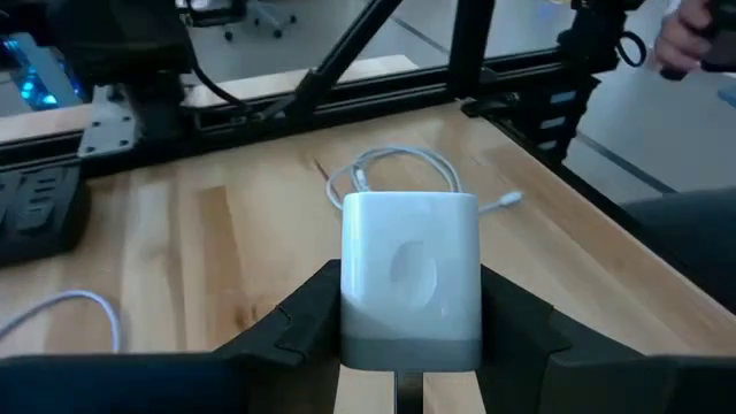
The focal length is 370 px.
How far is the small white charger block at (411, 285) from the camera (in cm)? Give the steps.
Real size ≈ 3.7 cm
Opposite edges: (411, 192), (411, 369)
Apparent size = 369 − 192 = 177 px
Distance = focal length × real size / apparent size = 370 × 3.7 / 177 = 7.7 cm
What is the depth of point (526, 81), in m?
0.513
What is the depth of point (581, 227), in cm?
32.4
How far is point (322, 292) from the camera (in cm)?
8.0
